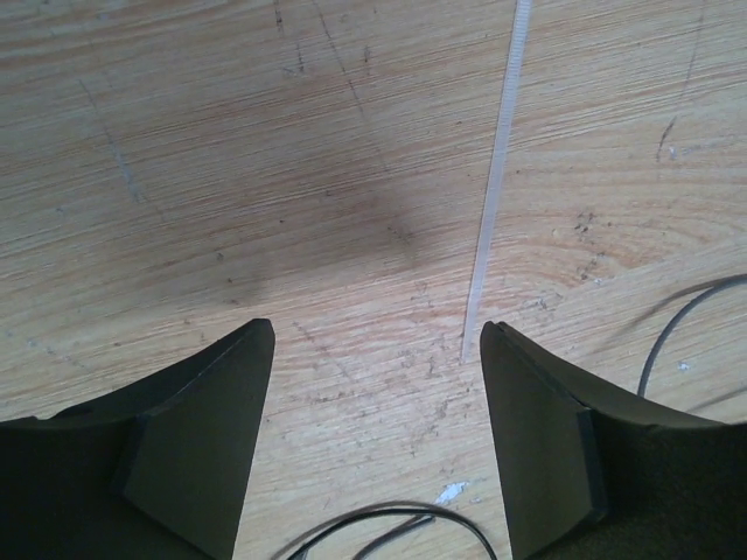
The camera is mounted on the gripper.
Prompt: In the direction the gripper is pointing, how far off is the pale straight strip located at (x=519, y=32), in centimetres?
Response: about 7.8 centimetres

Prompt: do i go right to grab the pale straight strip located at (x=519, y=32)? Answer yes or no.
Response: yes

